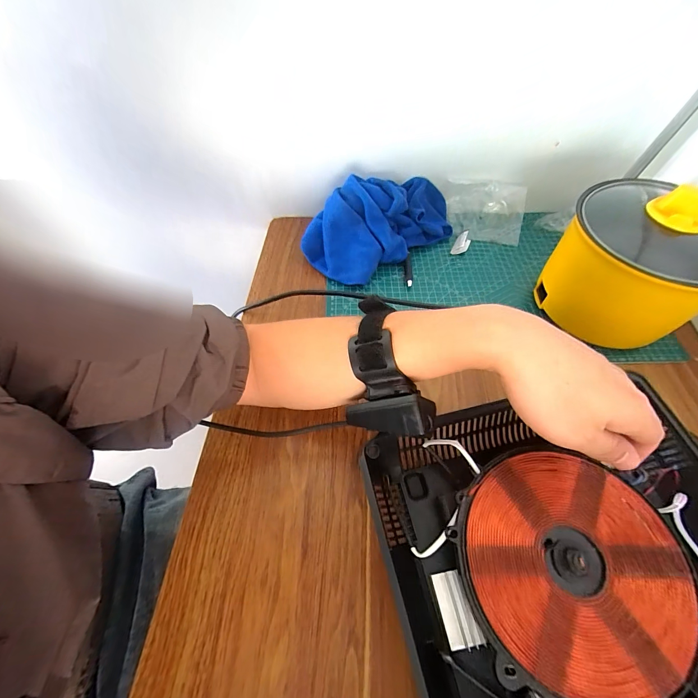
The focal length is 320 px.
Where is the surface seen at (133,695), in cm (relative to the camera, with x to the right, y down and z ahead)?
(-16.1, 25.9, 23.7)

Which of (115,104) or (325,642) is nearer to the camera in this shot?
(325,642)

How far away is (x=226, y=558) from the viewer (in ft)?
0.926

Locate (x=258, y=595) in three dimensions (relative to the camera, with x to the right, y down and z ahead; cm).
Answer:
(-7.7, 20.9, 26.9)

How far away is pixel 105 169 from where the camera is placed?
53.7 centimetres

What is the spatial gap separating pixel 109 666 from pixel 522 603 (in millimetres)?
404

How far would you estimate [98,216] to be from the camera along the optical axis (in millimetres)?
610

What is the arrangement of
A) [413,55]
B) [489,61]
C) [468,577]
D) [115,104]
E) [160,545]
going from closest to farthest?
[413,55]
[468,577]
[489,61]
[160,545]
[115,104]

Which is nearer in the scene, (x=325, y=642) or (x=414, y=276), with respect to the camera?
(x=325, y=642)

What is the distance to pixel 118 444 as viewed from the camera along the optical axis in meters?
0.265

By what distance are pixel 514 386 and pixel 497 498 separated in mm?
107

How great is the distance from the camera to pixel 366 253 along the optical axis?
1.483 feet

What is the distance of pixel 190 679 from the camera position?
0.240 meters

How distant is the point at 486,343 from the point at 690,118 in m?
0.513

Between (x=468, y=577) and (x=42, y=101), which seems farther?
(x=42, y=101)

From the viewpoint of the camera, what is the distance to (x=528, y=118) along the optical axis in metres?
0.376

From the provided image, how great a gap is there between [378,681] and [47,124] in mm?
794

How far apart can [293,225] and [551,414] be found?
1.551 ft

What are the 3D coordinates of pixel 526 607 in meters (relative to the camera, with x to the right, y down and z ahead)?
(0.122, 0.179, 0.219)

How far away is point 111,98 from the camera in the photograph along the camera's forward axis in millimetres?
441

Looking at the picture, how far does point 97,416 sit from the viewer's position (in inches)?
8.63

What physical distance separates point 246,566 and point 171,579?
0.064 metres

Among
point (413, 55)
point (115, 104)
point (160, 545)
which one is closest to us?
point (413, 55)
